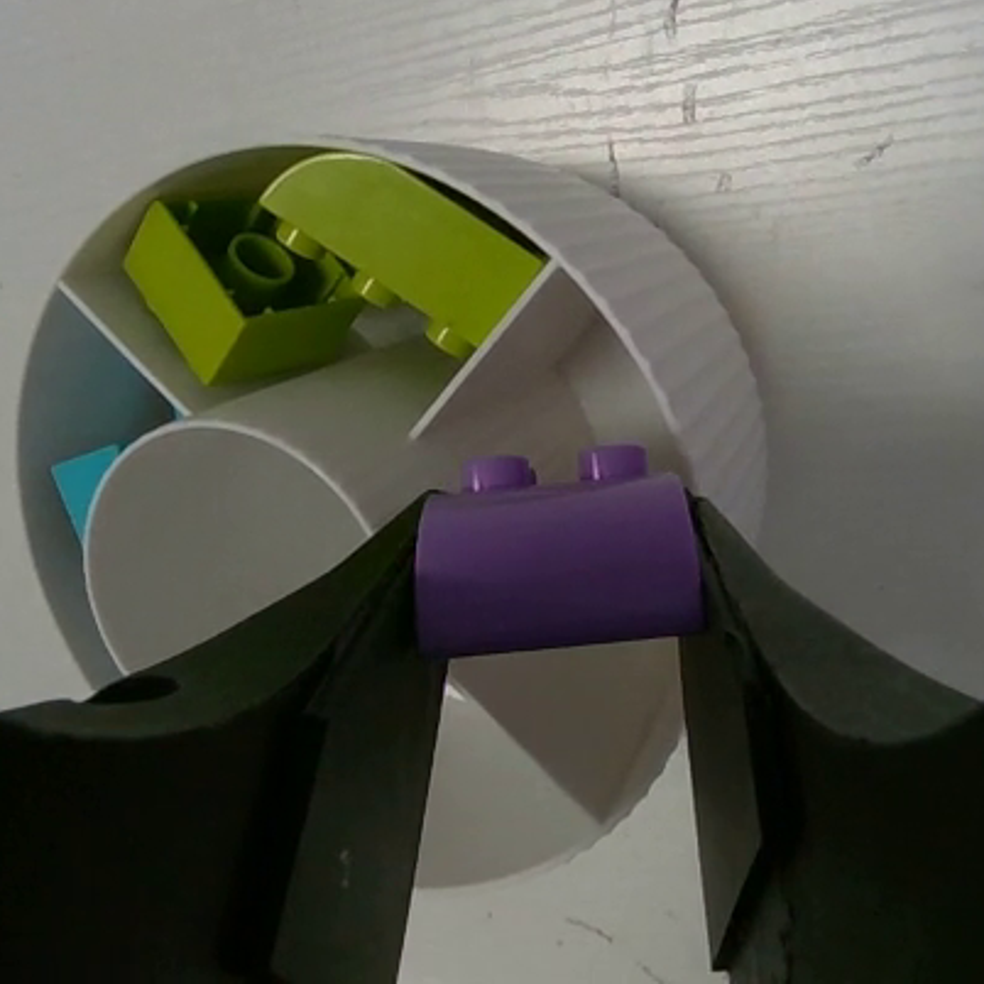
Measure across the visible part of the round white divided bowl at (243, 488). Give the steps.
Physical size ~ 14.9 cm
Edges: (19, 450), (711, 293)
Size in the image = sqrt((711 - 19)**2 + (450 - 293)**2) = 710 px
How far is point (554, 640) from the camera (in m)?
0.12
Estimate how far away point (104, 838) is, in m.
0.05
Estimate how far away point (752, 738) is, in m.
0.08
